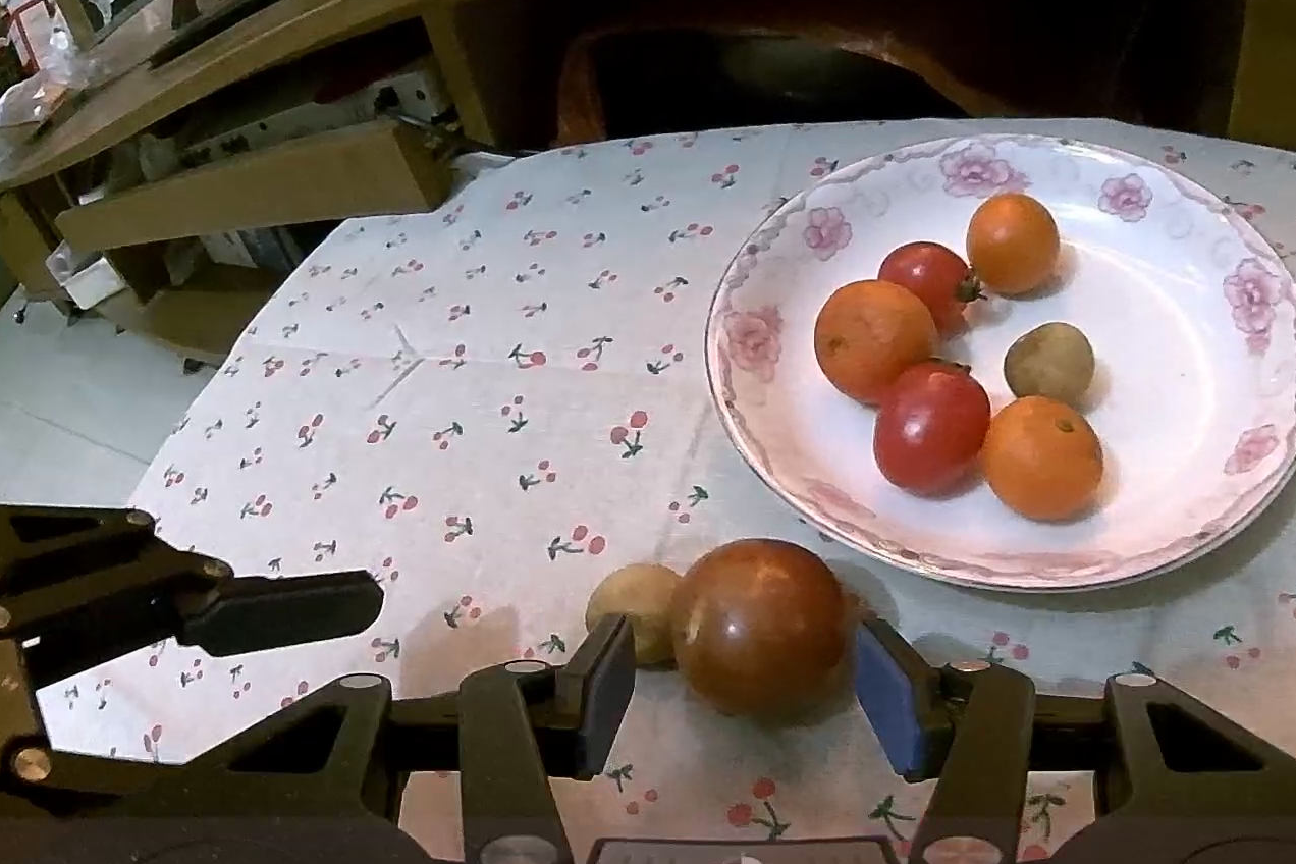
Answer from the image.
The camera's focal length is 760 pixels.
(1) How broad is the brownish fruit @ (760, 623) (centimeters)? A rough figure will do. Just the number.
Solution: 4
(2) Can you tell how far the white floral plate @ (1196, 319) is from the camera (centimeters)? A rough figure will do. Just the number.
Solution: 21
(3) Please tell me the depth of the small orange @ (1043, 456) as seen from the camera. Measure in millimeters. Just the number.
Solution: 172
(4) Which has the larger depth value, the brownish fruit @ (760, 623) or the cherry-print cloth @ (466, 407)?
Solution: cherry-print cloth
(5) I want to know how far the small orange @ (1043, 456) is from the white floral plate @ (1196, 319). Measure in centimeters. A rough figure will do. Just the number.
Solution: 9
